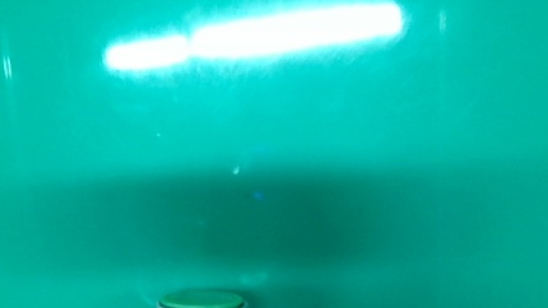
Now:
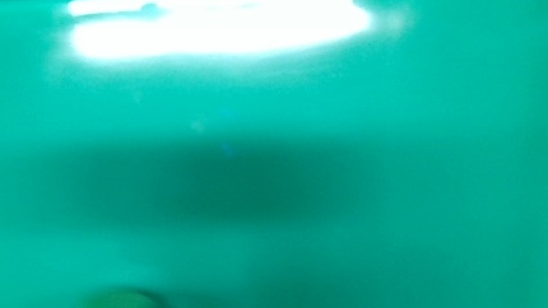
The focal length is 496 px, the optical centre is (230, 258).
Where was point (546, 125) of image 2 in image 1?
out of view
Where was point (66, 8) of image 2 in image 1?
out of view
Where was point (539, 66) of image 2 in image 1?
out of view
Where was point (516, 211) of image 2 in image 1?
out of view
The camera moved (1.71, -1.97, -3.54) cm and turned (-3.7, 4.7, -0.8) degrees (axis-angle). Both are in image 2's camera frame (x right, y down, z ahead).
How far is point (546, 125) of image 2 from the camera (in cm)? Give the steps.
Same point in image 1: out of view, so can't triangulate
Estimated depth ≈ 16.6 cm
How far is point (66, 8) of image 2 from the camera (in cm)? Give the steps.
Same point in image 1: out of view, so can't triangulate
Estimated depth ≈ 15.6 cm
